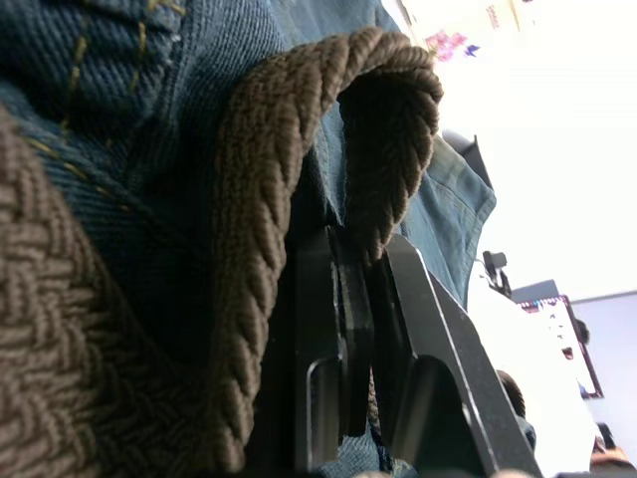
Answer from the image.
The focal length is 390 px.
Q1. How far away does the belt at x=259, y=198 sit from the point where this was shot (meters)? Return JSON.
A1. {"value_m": 0.056}

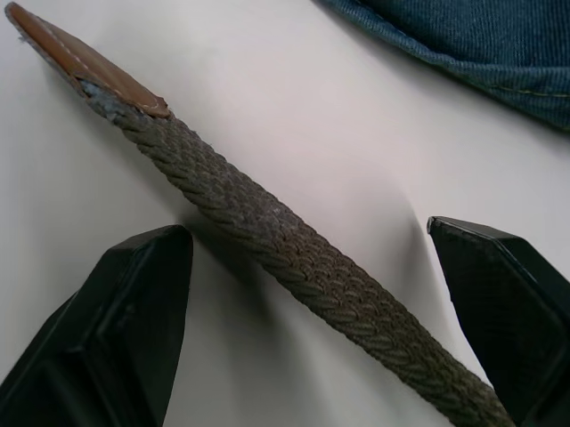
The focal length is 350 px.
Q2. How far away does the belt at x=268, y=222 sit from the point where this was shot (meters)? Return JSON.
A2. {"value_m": 0.079}

